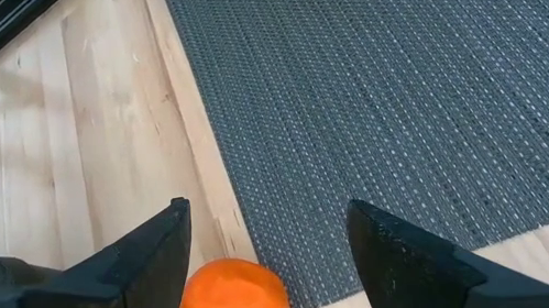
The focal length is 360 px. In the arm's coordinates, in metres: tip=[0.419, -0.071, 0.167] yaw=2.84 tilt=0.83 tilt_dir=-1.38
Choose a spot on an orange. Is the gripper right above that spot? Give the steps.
Orange: at (233, 302)
Going straight down, the gripper lands at: (364, 250)
Error right in the picture ≈ -0.070 m
Error up in the picture ≈ -0.033 m
Picture right, in the arm's axes = (cos(yaw), sin(yaw)) = (cos(2.84), sin(2.84)) = (-0.955, 0.297)
Picture up, in the arm's axes = (-sin(yaw), cos(yaw)) = (-0.297, -0.955)
Move = error right * picture right + error up * picture up = -0.070 * (-0.955, 0.297) + (-0.033) * (-0.297, -0.955) = (0.077, 0.011) m
New position = tip + move = (0.419, -0.071) + (0.077, 0.011) = (0.496, -0.060) m
Length of the move = sqrt(0.077^2 + 0.011^2) = 0.078 m
Lined up (within 0.02 m)? 0.078 >= 0.02, so no
